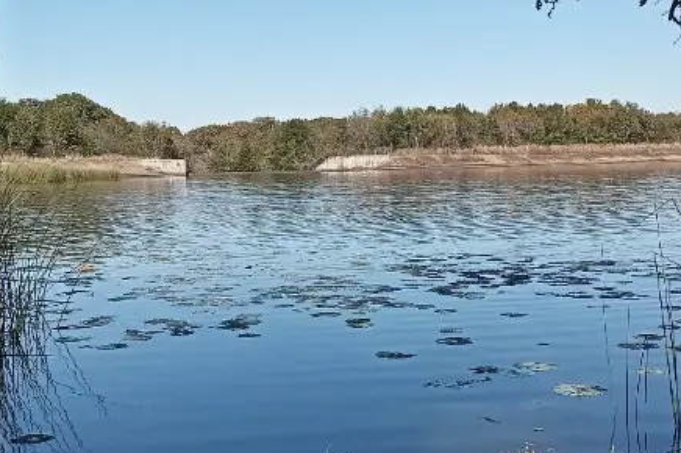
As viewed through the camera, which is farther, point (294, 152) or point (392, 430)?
point (294, 152)

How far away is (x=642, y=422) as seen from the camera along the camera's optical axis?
250 inches

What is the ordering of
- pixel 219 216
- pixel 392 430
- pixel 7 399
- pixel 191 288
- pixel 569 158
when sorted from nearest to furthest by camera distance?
pixel 392 430 → pixel 7 399 → pixel 191 288 → pixel 219 216 → pixel 569 158

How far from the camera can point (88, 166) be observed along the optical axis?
5360 centimetres

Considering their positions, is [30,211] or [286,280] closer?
[286,280]

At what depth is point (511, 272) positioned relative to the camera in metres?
13.6

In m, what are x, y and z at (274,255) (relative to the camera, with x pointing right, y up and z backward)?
(-1.18, -0.52, -17.01)

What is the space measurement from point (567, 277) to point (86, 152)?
51943 mm

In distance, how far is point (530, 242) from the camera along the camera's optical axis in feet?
56.8

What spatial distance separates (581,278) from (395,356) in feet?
16.2

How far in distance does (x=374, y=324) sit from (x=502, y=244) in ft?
24.9

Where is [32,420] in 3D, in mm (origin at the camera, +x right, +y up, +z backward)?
(-2288, -1446, -7116)

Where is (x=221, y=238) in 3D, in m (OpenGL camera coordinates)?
(-2.52, -0.25, -20.21)

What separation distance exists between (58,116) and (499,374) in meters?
61.7

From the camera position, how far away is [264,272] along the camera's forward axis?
14791mm

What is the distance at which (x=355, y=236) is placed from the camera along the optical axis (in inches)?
773

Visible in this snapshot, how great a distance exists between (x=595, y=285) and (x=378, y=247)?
605 cm

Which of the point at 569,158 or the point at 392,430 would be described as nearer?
the point at 392,430

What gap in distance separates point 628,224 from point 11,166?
13014mm

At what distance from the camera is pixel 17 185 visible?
11.2 m

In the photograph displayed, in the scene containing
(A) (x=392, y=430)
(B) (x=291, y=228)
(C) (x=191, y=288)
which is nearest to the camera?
(A) (x=392, y=430)

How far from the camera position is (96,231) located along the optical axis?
2153 centimetres

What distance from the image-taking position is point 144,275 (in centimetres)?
1484
